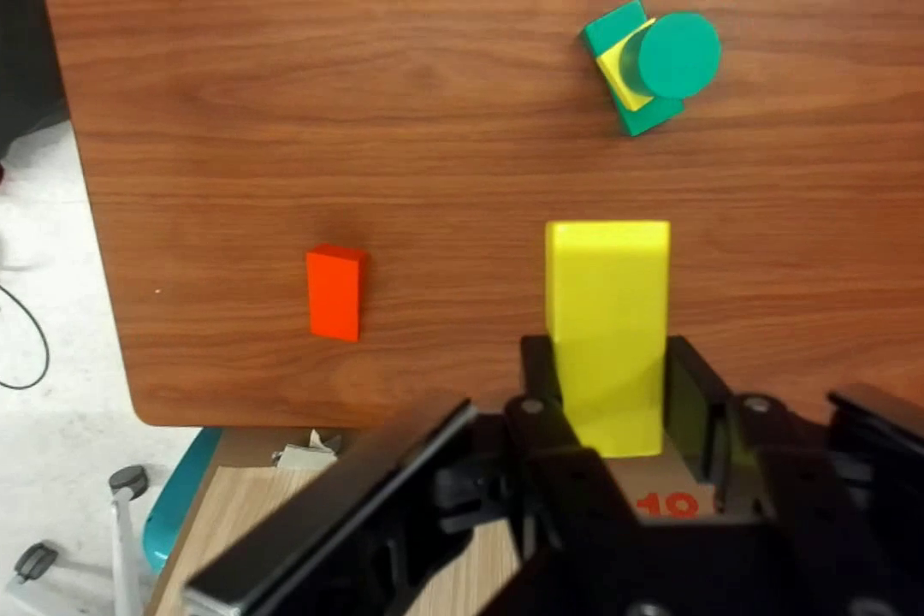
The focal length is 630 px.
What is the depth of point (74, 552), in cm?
141.5
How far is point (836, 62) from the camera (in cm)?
32.8
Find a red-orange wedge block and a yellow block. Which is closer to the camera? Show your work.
Red-orange wedge block: pixel (334, 293), depth ≈ 36.8 cm
Yellow block: pixel (608, 334), depth ≈ 16.1 cm
Compare the depths: 16.1 < 36.8
Answer: yellow block
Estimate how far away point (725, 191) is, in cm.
35.3
